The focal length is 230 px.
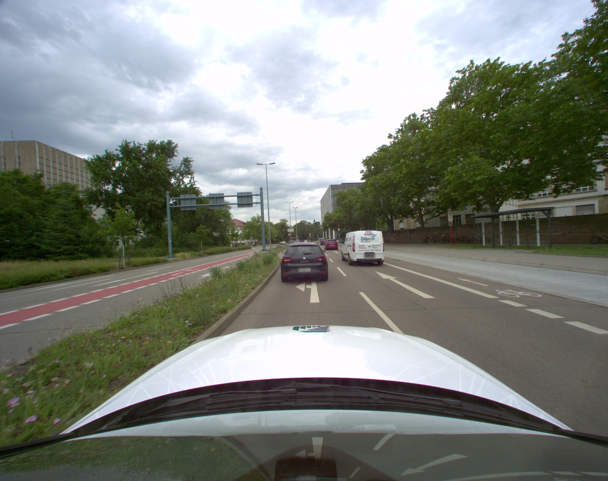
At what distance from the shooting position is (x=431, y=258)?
1547 centimetres

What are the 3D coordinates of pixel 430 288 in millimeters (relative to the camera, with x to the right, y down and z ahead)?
(3611, 1440, 6719)

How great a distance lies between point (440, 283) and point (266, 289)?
5.70m

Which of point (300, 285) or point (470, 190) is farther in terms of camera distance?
point (470, 190)

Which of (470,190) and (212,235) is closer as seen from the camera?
(470,190)

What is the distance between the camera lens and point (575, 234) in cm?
1823

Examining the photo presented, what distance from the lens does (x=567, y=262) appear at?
29.3 ft

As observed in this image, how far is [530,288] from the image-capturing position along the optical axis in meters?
6.38

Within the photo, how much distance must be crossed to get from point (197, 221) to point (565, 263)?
2138 inches

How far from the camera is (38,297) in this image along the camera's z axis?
355 inches

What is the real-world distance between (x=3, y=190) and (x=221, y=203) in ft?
74.5

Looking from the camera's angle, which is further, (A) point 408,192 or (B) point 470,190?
(A) point 408,192

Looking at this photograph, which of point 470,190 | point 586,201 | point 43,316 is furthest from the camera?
point 586,201

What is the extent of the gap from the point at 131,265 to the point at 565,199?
208 feet

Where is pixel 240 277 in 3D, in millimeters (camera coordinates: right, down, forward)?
(-2721, 1510, 9127)

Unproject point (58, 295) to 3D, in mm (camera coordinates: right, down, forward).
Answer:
(-10123, 2243, 9202)

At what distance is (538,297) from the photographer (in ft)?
18.1

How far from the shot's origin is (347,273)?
33.2 feet

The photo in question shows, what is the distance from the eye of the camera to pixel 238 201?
2668cm

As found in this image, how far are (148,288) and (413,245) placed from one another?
94.6 ft

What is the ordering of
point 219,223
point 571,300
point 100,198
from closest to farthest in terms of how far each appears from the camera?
point 571,300
point 100,198
point 219,223

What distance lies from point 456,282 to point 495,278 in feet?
5.80

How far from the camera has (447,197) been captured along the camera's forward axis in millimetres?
23430
